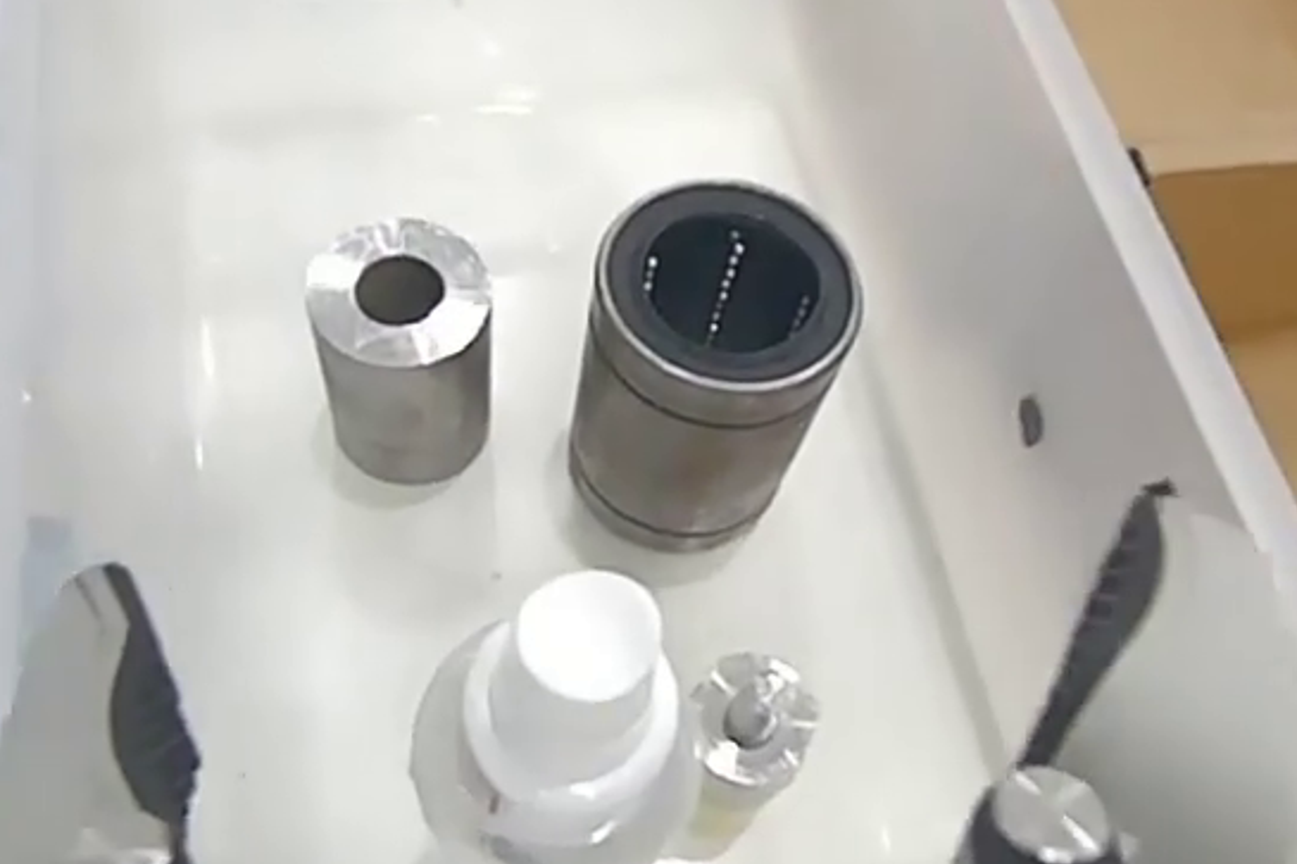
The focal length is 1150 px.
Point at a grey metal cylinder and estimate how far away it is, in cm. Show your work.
Location: (722, 298)
Endpoints: (690, 547), (744, 187)
Span in the image = sqrt((744 - 690)^2 + (547 - 187)^2) = 364 px
True span ≈ 7.8 cm
Distance = focal length * true span / span in the image = 1150 * 7.8 / 364 = 24.6 cm
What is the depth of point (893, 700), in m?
0.262
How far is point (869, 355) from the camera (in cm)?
29.8
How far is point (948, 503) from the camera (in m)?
0.269
